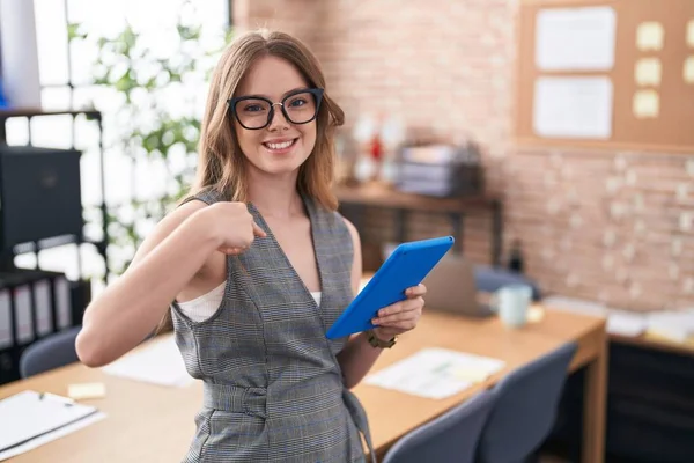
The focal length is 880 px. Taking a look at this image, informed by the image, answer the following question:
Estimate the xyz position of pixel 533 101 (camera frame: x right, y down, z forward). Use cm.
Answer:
(103, -72, 486)

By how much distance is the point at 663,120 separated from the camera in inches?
173

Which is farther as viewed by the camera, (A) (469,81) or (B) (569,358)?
(A) (469,81)

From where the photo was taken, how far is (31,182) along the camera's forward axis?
11.2 feet

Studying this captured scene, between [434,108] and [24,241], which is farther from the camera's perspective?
[434,108]

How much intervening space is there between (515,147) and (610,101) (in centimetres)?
60

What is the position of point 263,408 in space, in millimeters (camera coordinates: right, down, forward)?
(-157, 330, 1650)

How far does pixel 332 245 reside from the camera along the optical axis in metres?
1.86

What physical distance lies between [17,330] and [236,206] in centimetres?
227

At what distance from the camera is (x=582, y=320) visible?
334 cm

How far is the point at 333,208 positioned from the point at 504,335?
142cm

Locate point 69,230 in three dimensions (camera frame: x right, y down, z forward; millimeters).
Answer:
(-1132, -2, 3602)

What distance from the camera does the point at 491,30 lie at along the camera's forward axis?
195 inches

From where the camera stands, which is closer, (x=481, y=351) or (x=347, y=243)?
(x=347, y=243)

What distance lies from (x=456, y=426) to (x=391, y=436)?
0.17 meters

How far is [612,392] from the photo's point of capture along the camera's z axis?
3.99 m

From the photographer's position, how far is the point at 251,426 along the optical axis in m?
1.65

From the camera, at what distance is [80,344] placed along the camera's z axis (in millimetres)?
1426

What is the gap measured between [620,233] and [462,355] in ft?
6.82

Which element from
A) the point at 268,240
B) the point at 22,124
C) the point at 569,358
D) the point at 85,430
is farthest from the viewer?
the point at 22,124

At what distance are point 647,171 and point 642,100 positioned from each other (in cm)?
36

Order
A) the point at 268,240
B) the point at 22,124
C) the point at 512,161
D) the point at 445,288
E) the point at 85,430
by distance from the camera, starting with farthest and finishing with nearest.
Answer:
the point at 512,161 > the point at 22,124 > the point at 445,288 > the point at 85,430 > the point at 268,240

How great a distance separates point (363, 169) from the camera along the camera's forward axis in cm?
529
